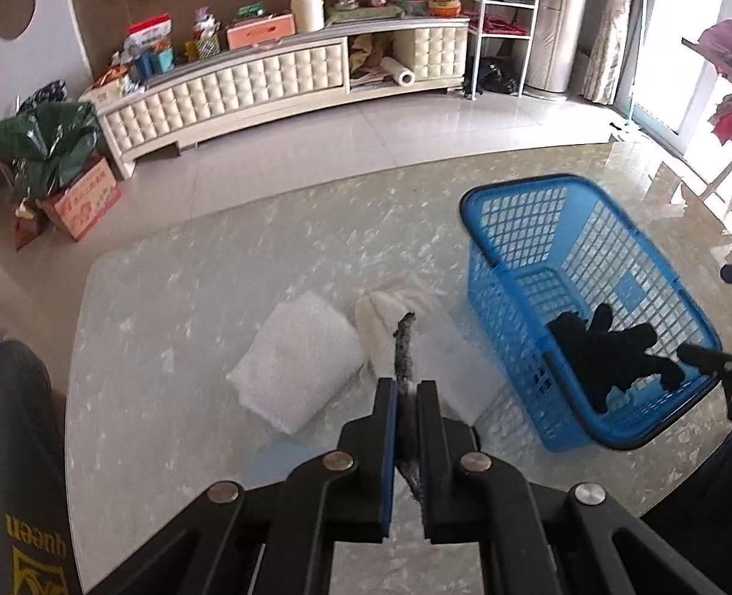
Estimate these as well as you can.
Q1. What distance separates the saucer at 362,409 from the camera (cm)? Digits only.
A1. no saucer visible

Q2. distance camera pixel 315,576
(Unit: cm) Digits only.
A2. 4.7

